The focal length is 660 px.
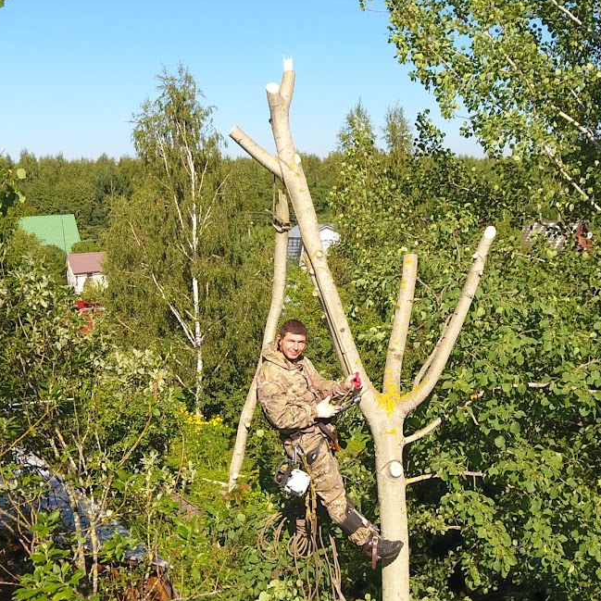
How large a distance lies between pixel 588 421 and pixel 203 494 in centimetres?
1003

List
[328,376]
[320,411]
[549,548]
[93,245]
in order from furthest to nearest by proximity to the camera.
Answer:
[93,245] > [328,376] > [549,548] > [320,411]

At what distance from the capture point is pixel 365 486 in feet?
24.8

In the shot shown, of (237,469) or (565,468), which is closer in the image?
(237,469)

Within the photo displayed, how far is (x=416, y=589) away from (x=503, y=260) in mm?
3939

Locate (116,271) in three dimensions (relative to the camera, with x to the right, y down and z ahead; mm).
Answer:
(-5905, -919, 21499)

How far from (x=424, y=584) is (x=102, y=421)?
395 cm

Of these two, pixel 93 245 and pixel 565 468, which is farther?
pixel 93 245

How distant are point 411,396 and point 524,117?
496 centimetres

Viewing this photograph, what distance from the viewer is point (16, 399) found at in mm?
6420

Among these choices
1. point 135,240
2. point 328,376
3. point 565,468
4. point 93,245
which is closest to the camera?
point 565,468

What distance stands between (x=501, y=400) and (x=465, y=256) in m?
2.14

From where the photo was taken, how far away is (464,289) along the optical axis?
4.25 metres

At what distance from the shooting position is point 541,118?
7.96m

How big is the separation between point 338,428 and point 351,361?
3.79 metres

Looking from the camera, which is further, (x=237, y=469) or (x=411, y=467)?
(x=411, y=467)

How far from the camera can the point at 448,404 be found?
17.9ft

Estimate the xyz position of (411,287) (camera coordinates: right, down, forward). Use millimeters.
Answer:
(738, -86, 4349)

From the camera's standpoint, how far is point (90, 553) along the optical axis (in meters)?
5.34

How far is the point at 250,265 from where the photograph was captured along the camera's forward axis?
21.9 meters

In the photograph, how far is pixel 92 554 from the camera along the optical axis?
17.2 feet

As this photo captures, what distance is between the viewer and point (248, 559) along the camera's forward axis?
547 cm

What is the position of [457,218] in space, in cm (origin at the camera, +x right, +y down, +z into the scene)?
(207, -109, 867)
